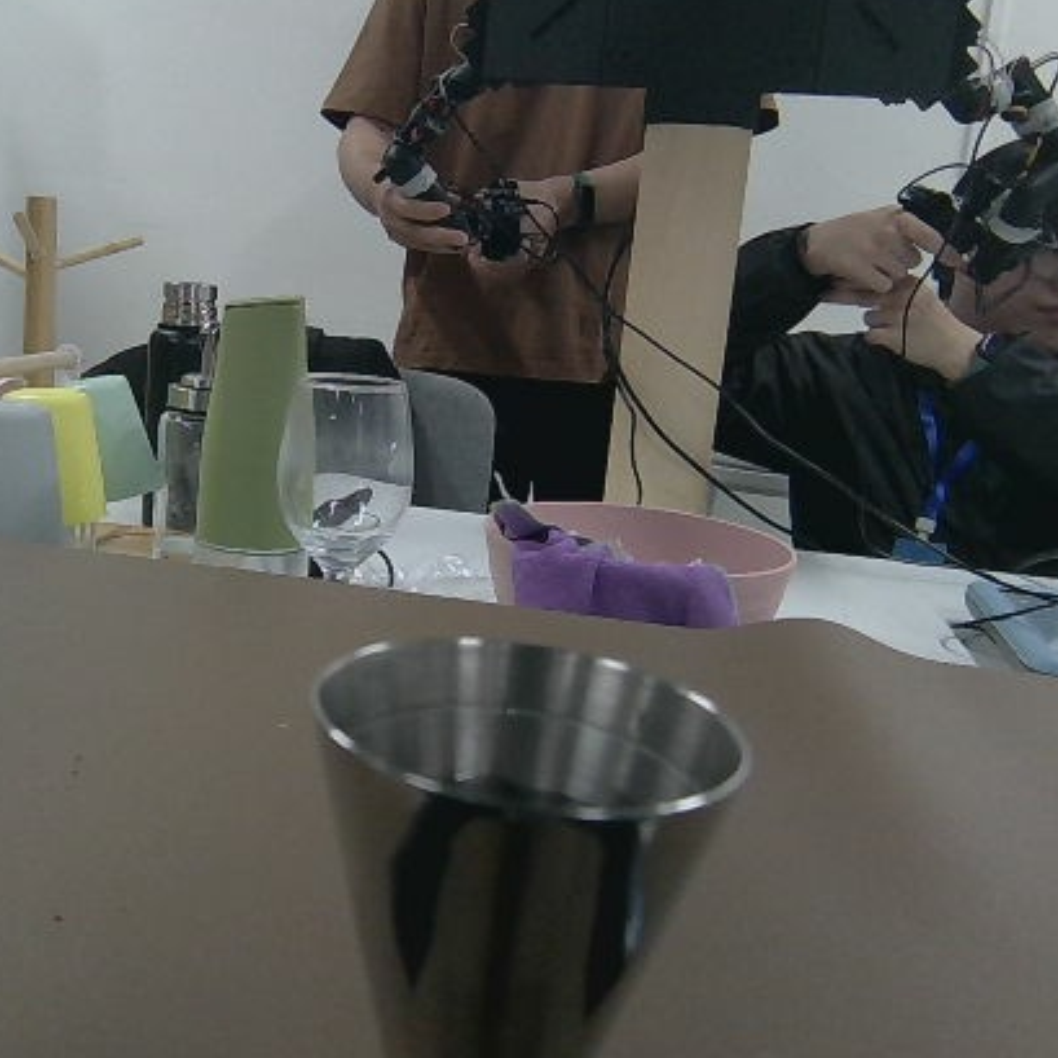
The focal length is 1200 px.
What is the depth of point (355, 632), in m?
0.518
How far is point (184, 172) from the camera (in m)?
2.522
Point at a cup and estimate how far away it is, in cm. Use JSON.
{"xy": [557, 883], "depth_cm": 11.7}
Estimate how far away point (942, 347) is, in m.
1.237
